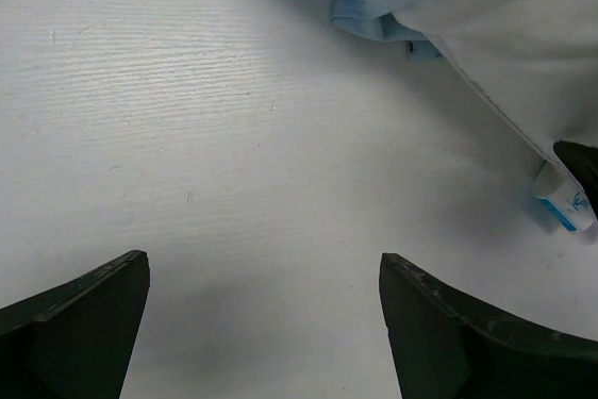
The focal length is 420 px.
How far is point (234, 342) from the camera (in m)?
0.295
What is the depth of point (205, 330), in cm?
28.8
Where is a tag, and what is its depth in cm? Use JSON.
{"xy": [567, 205], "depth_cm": 32.6}
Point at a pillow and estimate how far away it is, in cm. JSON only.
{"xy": [525, 40], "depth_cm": 21.2}
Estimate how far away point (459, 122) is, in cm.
32.3
